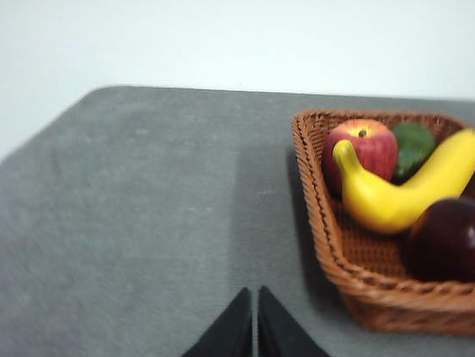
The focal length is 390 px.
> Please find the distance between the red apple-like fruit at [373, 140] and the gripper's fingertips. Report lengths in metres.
approx. 0.261 m
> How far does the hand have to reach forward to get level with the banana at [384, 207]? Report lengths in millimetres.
approx. 173 mm
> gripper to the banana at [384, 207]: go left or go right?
right
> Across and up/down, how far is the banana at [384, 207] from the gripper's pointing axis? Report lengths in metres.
right 0.098 m and down 0.034 m
